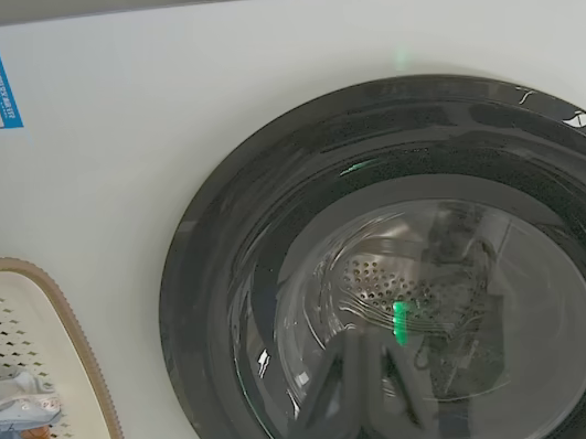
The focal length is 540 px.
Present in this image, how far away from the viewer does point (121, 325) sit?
0.52 m

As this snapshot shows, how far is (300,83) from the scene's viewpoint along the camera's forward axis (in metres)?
0.39

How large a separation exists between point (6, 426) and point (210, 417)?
0.544 feet

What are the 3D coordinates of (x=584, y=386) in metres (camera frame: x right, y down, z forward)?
(0.253, 0.147, 0.435)

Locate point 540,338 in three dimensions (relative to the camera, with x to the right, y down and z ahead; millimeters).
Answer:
(220, 107, 454)

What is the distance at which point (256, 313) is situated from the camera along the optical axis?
45.9cm

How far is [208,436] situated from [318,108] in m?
0.32

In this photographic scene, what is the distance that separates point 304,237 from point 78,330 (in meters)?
0.22

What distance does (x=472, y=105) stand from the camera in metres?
0.34

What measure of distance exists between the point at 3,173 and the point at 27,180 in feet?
0.07

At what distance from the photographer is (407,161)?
0.38m

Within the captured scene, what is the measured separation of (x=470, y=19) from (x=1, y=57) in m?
0.34

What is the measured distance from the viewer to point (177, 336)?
0.47 metres

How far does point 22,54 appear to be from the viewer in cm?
42.8

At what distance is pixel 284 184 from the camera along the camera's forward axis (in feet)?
1.30

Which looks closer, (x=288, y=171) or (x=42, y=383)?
(x=288, y=171)

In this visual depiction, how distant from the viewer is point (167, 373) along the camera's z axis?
488 mm

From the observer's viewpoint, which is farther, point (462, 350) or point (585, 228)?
point (462, 350)

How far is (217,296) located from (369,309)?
14.4 cm

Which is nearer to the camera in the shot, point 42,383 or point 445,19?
point 445,19

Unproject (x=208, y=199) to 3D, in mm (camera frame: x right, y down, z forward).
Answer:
(-60, -13, 412)
